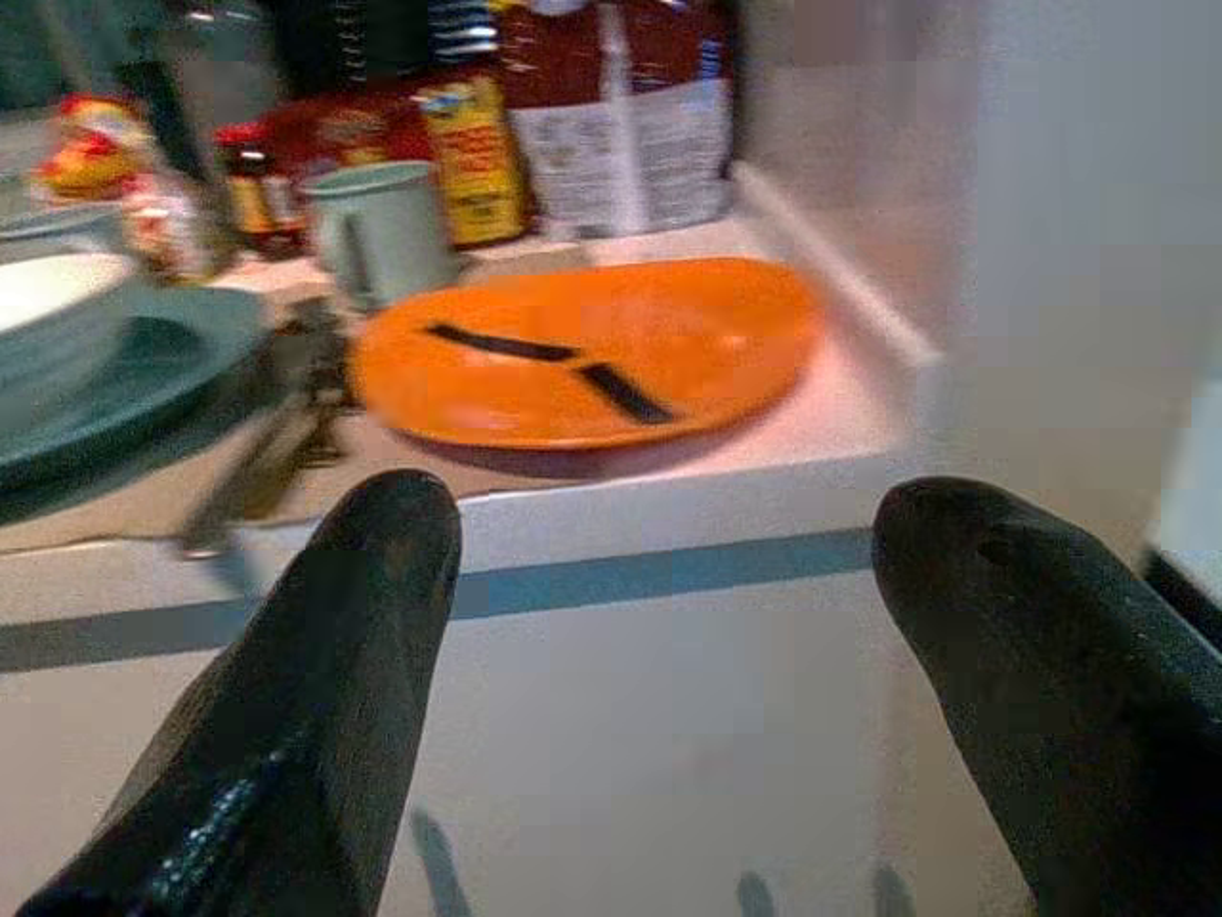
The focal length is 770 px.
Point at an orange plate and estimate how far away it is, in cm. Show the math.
Location: (600, 358)
Endpoints: (355, 383), (815, 336)
Span in the image = √((815 - 355)² + (383 - 336)²) = 462 px
True span ≈ 21.2 cm
Distance = focal length · true span / span in the image = 770 · 21.2 / 462 = 35.3 cm
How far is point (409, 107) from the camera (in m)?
0.557
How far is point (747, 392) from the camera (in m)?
0.316
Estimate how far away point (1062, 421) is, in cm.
27.8
